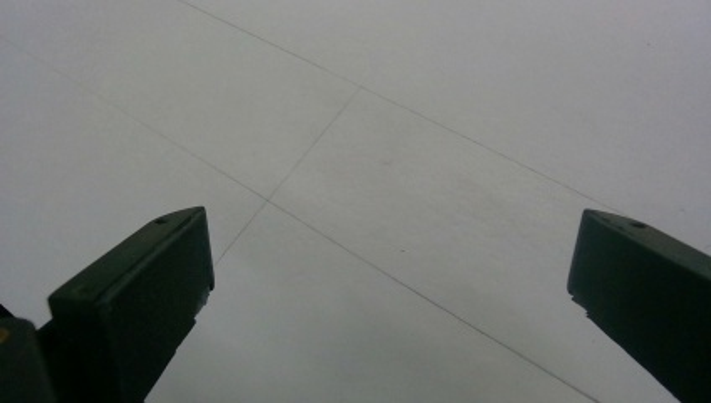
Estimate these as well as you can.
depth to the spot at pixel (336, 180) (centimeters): 19.9
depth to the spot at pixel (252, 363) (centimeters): 16.0
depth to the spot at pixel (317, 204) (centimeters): 19.2
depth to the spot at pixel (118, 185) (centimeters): 19.6
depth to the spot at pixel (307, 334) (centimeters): 16.5
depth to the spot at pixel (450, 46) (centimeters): 24.2
